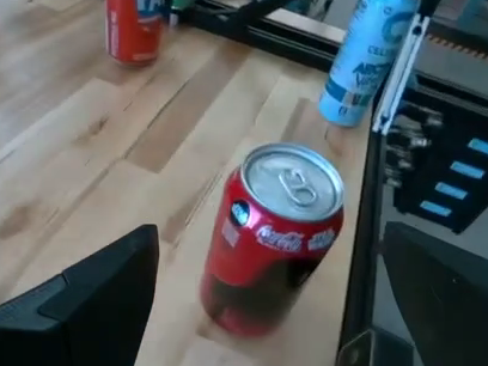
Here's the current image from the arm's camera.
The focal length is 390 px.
Query: What is the depth gap between the gripper fingertips and the red can at pixel (279, 214), along the approach direction only?
Result: 66 millimeters
Query: Gripper pointing at the red can at pixel (279, 214) with under 40 millimeters of offset from its axis? Write 1 for yes and 0 for no.
Result: 1
